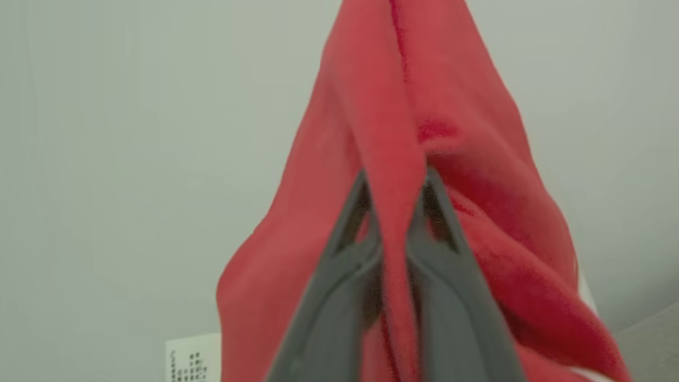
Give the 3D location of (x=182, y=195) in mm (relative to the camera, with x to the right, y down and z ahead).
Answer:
(-119, 3, 401)

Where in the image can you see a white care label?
(193, 376)

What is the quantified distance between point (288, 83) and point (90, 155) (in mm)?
149

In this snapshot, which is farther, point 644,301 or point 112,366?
point 644,301

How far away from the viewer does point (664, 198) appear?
1.666ft

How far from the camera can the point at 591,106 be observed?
17.72 inches

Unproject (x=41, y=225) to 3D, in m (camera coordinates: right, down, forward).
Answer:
(-0.215, 0.024, 0.388)

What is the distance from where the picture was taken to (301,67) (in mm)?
385

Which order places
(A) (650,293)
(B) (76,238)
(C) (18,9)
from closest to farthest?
(C) (18,9) → (B) (76,238) → (A) (650,293)

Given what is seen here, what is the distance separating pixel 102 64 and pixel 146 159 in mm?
74

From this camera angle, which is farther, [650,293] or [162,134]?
[650,293]

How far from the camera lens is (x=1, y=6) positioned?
333 mm

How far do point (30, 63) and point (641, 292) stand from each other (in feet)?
1.993

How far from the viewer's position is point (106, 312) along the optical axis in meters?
0.421

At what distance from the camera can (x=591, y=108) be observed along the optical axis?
45.1 cm

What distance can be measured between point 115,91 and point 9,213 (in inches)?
4.53

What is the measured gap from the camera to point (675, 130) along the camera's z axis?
48.1cm

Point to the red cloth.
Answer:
(397, 110)

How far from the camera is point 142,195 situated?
0.395 metres
